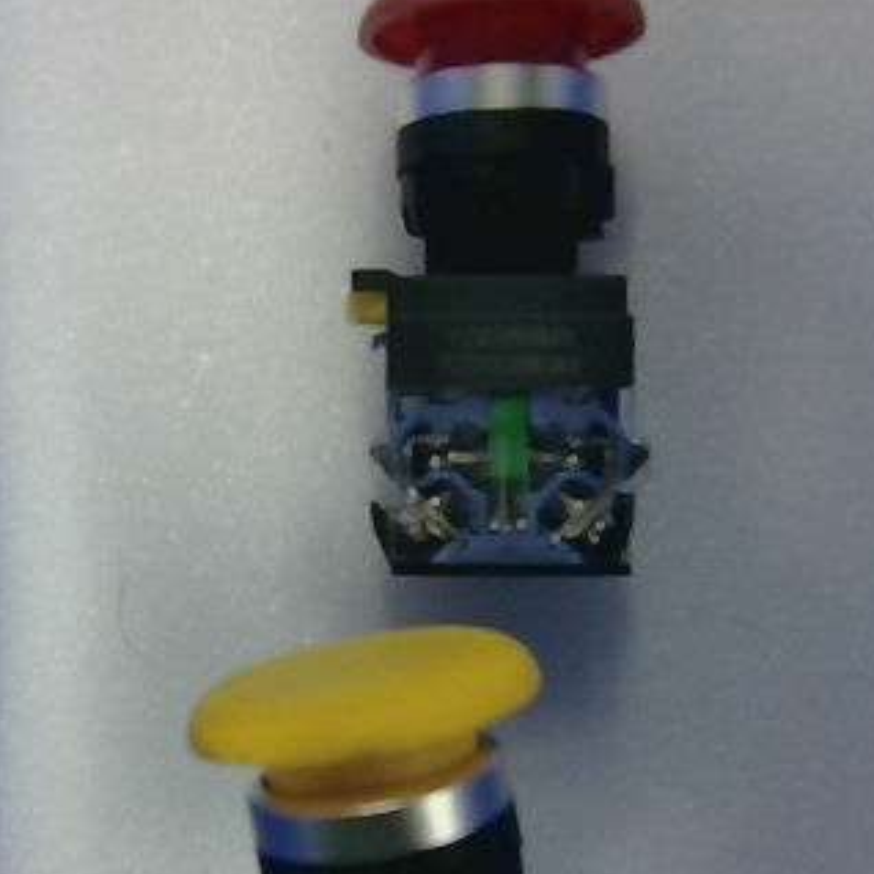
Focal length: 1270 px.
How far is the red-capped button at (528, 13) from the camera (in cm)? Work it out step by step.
Actual size ≈ 3.6 cm
Opposite edges: (363, 20), (640, 9)
Size in the image = sqrt((640 - 363)^2 + (20 - 9)^2) = 277 px
Depth = focal length * actual size / size in the image = 1270 * 3.6 / 277 = 16.5 cm
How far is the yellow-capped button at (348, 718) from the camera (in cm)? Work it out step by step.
Actual size ≈ 4.2 cm
Opposite edges: (194, 745), (538, 687)
Size in the image = sqrt((538 - 194)^2 + (745 - 687)^2) = 349 px
Depth = focal length * actual size / size in the image = 1270 * 4.2 / 349 = 15.3 cm
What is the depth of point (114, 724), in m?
0.20
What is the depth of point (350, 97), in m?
0.20
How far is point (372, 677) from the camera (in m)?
0.15
